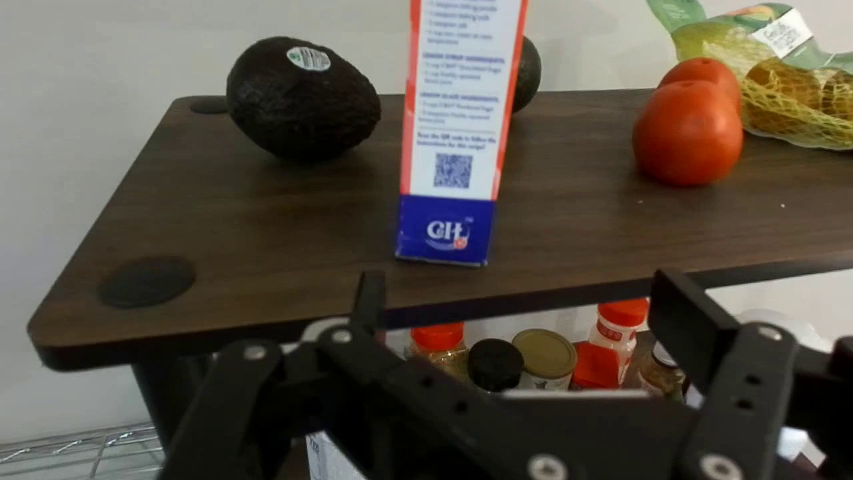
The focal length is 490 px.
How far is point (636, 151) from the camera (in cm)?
30.0
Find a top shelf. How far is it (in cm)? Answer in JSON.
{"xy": [280, 229], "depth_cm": 22.2}
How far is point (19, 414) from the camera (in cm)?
63.3
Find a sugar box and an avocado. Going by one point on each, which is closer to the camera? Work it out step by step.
Sugar box: pixel (450, 153), depth ≈ 18.6 cm
Avocado: pixel (300, 104), depth ≈ 25.7 cm
Compare the depths: 18.6 < 25.7
Closer to the camera: sugar box
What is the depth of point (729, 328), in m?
0.124
